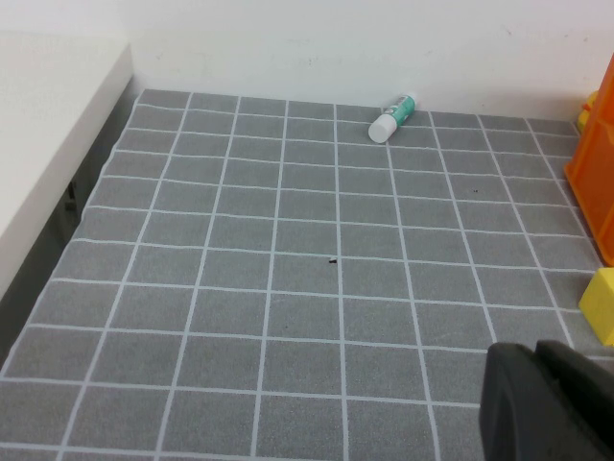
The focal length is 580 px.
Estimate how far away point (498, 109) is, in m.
0.573
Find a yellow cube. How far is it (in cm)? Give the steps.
Location: (598, 298)
Edges: (596, 271), (596, 335)
Size in pixels = 335 - 271 = 64 px
Actual size ≈ 4.0 cm
Distance = focal length · actual size / size in pixels = 580 · 4.0 / 64 = 36.2 cm
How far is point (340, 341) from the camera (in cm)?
34.5
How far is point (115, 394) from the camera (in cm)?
30.5
